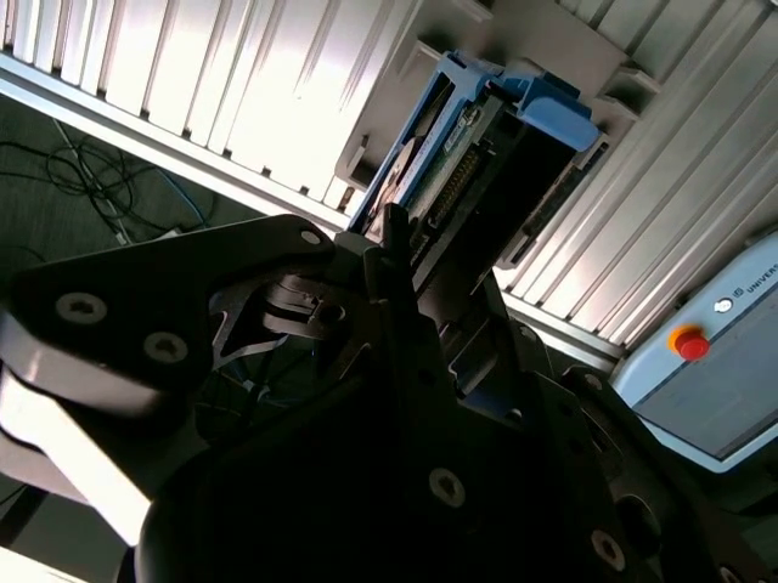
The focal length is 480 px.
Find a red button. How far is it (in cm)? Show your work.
Location: (693, 345)
Opposite edges: (682, 332), (701, 358)
Span in pixels = sqrt((701 - 682)^2 + (358 - 332)^2) = 32 px
Actual span ≈ 3.1 cm
Distance = focal length * actual span / span in pixels = 480 * 3.1 / 32 = 46.5 cm
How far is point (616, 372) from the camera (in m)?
0.547
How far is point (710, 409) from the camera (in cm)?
55.8
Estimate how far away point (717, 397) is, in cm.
54.9
